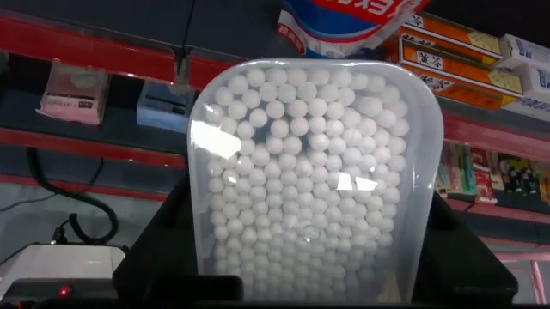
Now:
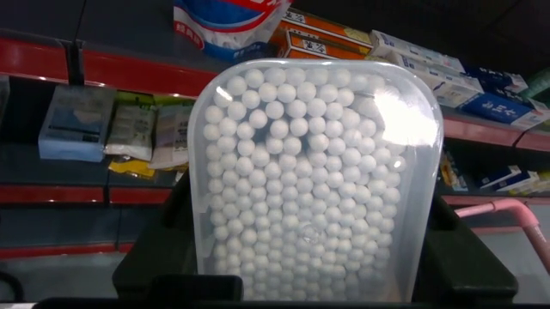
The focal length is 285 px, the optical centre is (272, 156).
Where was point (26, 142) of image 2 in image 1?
[128, 107]
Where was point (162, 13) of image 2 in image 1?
[266, 12]
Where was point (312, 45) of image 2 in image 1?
[427, 58]
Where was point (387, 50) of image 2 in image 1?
[520, 62]
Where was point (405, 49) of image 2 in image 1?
[546, 62]
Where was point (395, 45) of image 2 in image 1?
[533, 56]
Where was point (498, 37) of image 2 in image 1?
out of view
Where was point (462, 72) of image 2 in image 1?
out of view
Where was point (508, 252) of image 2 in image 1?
out of view
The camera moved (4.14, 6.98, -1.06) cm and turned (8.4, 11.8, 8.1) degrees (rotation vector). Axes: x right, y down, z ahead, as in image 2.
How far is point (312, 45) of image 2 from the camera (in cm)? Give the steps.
Match in image 1: (427, 58)
Lens distortion: small
Corrected for the turn = (427, 58) rotated by (-8.4, -11.8, -8.1) degrees = (343, 94)
Parallax in y = 94 - 45 = 49 px
Pixels from centre = 94 - 156 = -62 px
Depth = (focal length × move down - pixels from centre × move ahead) / parallax = (285 × 6.98 - (-62) × (-1.06)) / 49 = (1989.3 - 65.72) / 49 = 1923.58 / 49 = 39.3 cm
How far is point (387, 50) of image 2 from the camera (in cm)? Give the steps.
Match in image 1: (520, 62)
Lens distortion: small
Corrected for the turn = (520, 62) rotated by (-8.4, -11.8, -8.1) degrees = (415, 91)
Parallax in y = 91 - 50 = 41 px
Pixels from centre = 91 - 156 = -65 px
Depth = (focal length × move down - pixels from centre × move ahead) / parallax = (285 × 6.98 - (-65) × (-1.06)) / 41 = (1989.3 - 68.9) / 41 = 1920.4 / 41 = 46.8 cm
